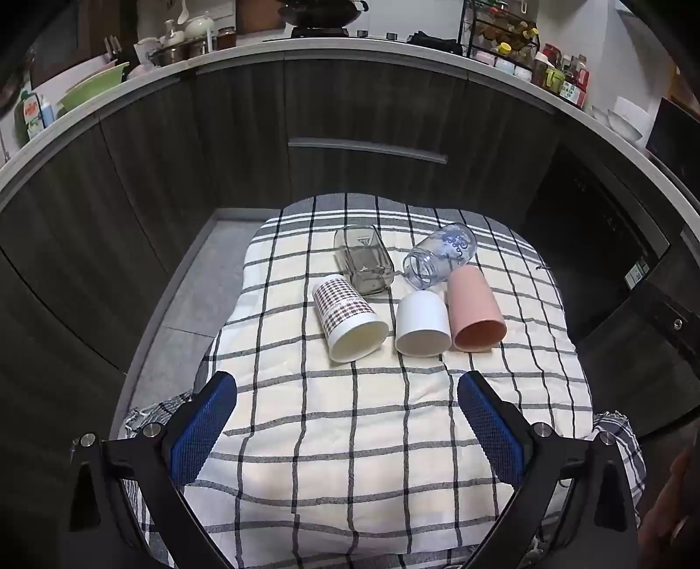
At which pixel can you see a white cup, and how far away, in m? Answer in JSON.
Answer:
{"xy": [422, 326], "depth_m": 0.286}

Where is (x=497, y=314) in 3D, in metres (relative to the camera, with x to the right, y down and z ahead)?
(0.185, 0.022, 0.294)

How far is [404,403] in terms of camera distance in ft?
0.963

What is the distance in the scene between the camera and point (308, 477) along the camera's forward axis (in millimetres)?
235

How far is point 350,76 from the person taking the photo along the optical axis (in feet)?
2.109

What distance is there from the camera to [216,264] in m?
1.035

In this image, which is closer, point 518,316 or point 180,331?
point 518,316

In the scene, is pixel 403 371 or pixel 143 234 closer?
pixel 403 371

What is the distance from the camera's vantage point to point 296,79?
66.0 cm

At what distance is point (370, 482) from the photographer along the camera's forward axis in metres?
0.235

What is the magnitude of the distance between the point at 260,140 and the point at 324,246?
0.716 metres

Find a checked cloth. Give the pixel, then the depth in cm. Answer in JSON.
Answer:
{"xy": [350, 416], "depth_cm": 28.2}

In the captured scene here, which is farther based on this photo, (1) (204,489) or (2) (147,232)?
(2) (147,232)

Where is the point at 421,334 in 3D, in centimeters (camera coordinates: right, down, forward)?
(8.3, 4.3, 29.1)

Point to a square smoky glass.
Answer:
(363, 261)

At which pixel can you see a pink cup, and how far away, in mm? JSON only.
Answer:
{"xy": [475, 315], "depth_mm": 295}

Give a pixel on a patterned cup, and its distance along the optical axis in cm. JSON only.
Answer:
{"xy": [348, 317], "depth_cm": 28.6}

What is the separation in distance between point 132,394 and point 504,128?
5.256 feet

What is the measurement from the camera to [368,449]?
25.9cm

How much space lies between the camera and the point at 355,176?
3.150 feet

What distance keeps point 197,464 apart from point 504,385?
14.33 inches

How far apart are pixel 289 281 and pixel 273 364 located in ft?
0.434
